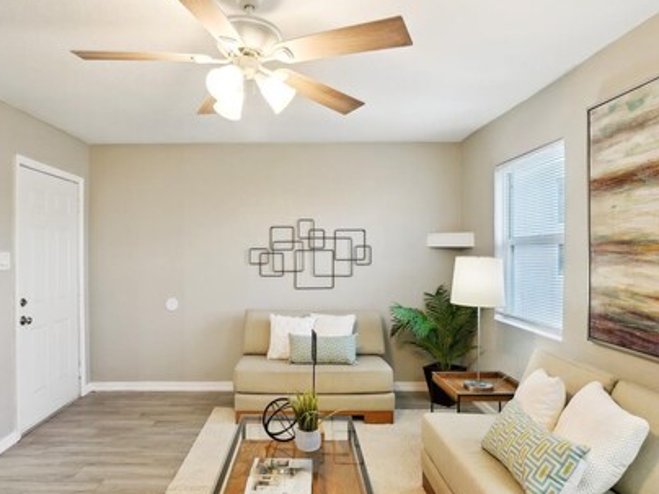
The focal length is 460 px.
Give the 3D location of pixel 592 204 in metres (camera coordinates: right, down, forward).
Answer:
(1.43, -0.23, 2.65)

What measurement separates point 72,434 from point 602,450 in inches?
140

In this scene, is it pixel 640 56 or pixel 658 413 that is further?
pixel 640 56

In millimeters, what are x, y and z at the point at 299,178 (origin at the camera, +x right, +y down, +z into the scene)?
(-328, -707, 4740)

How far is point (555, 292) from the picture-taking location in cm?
322

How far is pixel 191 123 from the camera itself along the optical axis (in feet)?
12.8

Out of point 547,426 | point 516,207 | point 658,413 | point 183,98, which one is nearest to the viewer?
point 658,413

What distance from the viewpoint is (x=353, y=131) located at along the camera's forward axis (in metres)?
4.29

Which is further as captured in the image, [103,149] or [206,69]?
[103,149]

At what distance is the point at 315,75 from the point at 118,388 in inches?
146

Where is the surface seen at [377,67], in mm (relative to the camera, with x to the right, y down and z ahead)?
(274, -1067, 2772)

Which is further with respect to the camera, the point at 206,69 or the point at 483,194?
the point at 483,194

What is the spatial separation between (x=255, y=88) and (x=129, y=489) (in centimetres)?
270

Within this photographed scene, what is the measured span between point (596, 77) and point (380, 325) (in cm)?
271

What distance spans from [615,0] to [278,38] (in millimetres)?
1464

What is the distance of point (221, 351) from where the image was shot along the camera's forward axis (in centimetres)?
466

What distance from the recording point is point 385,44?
169cm

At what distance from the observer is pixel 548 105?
3.15 meters

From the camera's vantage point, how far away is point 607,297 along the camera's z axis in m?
2.52

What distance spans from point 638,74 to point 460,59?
2.79 feet

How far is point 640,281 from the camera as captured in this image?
228 cm

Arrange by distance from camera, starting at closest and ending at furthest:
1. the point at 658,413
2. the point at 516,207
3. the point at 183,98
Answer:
the point at 658,413
the point at 183,98
the point at 516,207

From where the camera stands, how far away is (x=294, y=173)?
186 inches
